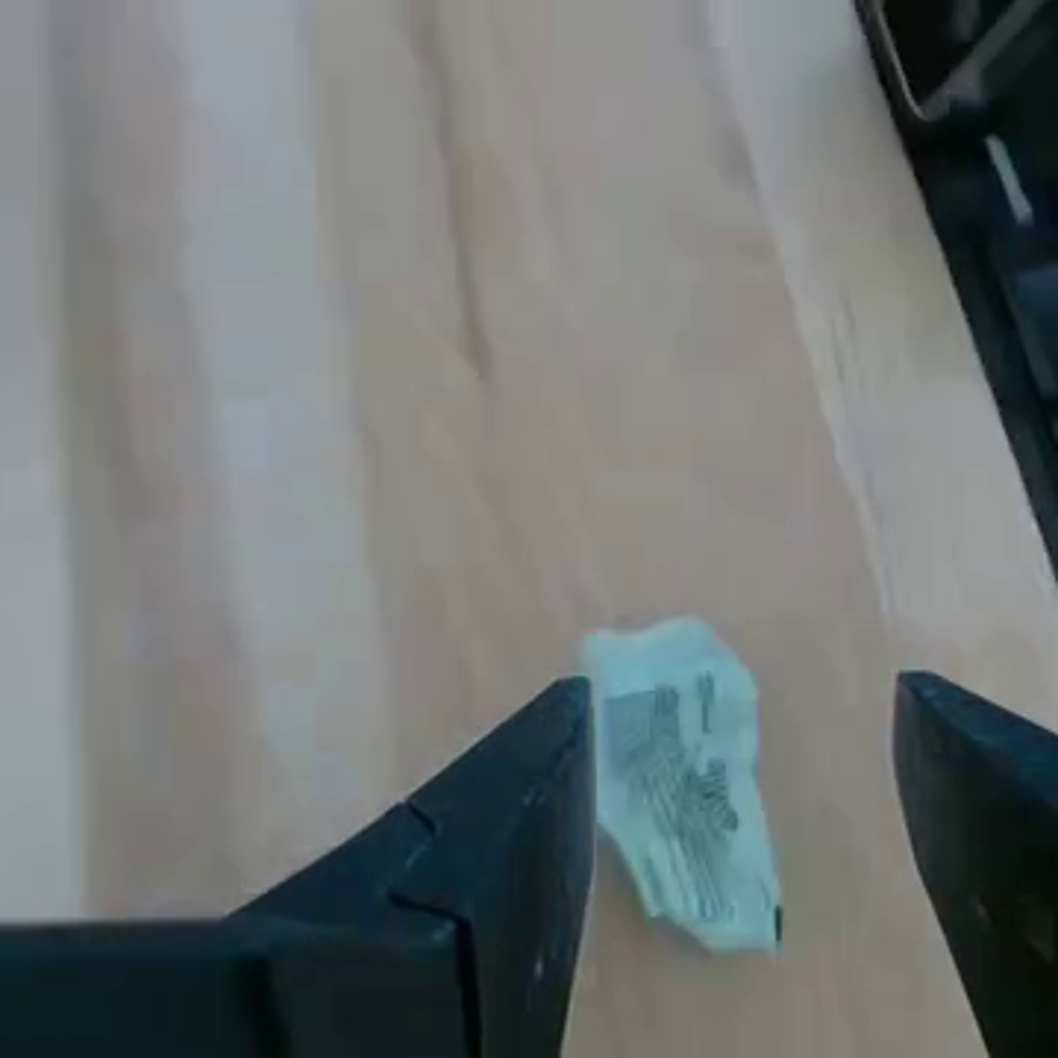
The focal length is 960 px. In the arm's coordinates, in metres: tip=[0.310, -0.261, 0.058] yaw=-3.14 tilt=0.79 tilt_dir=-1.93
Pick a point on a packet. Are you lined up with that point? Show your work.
Packet: at (739, 706)
Spot straight below the gripper: (587, 777)
Gap right in the image ≈ 0.027 m
Gap up in the image ≈ 0.013 m
Image right, in the arm's axes = (cos(yaw), sin(yaw)) = (cos(-3.14), sin(-3.14)) = (-1.000, -0.002)
Image up, in the arm's axes = (-sin(yaw), cos(yaw)) = (0.002, -1.000)
Move = gap right * image right + gap up * image up = 0.027 * (-1.000, -0.002) + 0.013 * (0.002, -1.000) = (-0.027, -0.013) m
Target = tip + move = (0.310, -0.261) + (-0.027, -0.013) = (0.283, -0.274) m
Length of the move = sqrt((-0.027)^2 + (-0.013)^2) = 0.030 m
Lined up (within 0.02 m)? 0.030 >= 0.02, so no
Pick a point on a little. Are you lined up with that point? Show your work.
Little: at (689, 792)
Spot straight below the gripper: (587, 777)
Gap right in the image ≈ 0.017 m
Gap up in the image ≈ -0.003 m
Image right, in the arm's axes = (cos(yaw), sin(yaw)) = (cos(-3.14), sin(-3.14)) = (-1.000, -0.002)
Image up, in the arm's axes = (-sin(yaw), cos(yaw)) = (0.002, -1.000)
Move = gap right * image right + gap up * image up = 0.017 * (-1.000, -0.002) + (-0.003) * (0.002, -1.000) = (-0.017, 0.003) m
Target = tip + move = (0.310, -0.261) + (-0.017, 0.003) = (0.293, -0.258) m
Length of the move = sqrt((-0.017)^2 + 0.003^2) = 0.017 m
Lined up (within 0.02 m)? 0.017 < 0.02, so yes
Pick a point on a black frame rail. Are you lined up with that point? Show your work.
Black frame rail: at (997, 327)
Spot straight below the gripper: (587, 777)
Gap right in the image ≈ 0.097 m
Gap up in the image ≈ 0.110 m
Image right, in the arm's axes = (cos(yaw), sin(yaw)) = (cos(-3.14), sin(-3.14)) = (-1.000, -0.002)
Image up, in the arm's axes = (-sin(yaw), cos(yaw)) = (0.002, -1.000)
Move = gap right * image right + gap up * image up = 0.097 * (-1.000, -0.002) + 0.110 * (0.002, -1.000) = (-0.097, -0.110) m
Target = tip + move = (0.310, -0.261) + (-0.097, -0.110) = (0.213, -0.371) m
Length of the move = sqrt((-0.097)^2 + (-0.110)^2) = 0.147 m
Lined up (within 0.02 m)? 0.147 >= 0.02, so no
